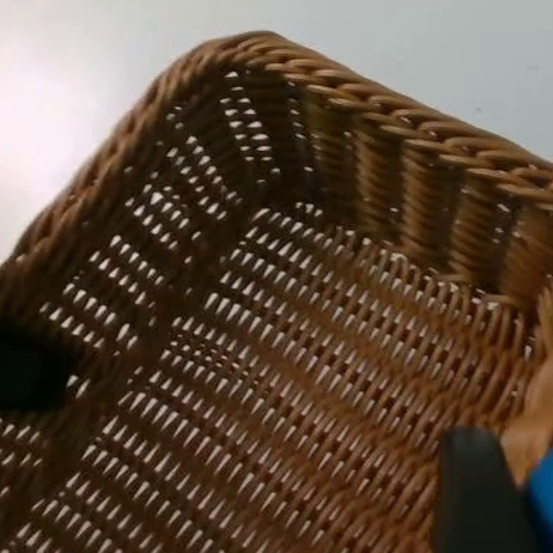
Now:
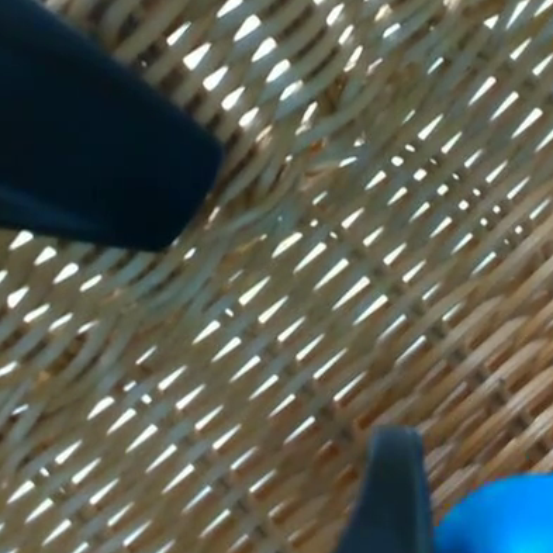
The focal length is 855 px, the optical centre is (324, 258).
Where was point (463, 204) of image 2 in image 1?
[209, 359]
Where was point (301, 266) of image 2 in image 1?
[133, 407]
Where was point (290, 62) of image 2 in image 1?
[106, 306]
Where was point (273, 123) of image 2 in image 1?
[104, 336]
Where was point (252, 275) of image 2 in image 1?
[109, 417]
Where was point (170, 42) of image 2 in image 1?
[41, 310]
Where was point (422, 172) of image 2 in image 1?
[186, 346]
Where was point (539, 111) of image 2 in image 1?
[240, 305]
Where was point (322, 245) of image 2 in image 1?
[142, 394]
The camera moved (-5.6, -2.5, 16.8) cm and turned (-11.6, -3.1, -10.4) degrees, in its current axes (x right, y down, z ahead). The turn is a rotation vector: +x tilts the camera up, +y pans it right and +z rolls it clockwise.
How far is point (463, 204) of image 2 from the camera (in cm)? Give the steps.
In image 1: (209, 359)
Lens distortion: small
With the camera's turn undone = (209, 359) rotated by (11.6, 3.1, 10.4) degrees = (255, 168)
Disparity in x = 255 - 463 = -208 px
Pixels from centre = 255 - 324 = -69 px
Depth = (focal length * move right - pixels from centre * move ahead) / disparity = (855 * (-5.6) - (-69) * 16.8) / (-208) = (-4788 - (-1159.2)) / (-208) = -3628.8 / (-208) = 17.4 cm
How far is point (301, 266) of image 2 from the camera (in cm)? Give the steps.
In image 1: (133, 407)
Lens distortion: small
With the camera's turn undone = (133, 407) rotated by (11.6, 3.1, 10.4) degrees = (175, 201)
Disparity in x = 175 - 301 = -126 px
Pixels from centre = 175 - 324 = -149 px
Depth = (focal length * move right - pixels from centre * move ahead) / disparity = (855 * (-5.6) - (-149) * 16.8) / (-126) = (-4788 - (-2503.2)) / (-126) = -2284.8 / (-126) = 18.1 cm
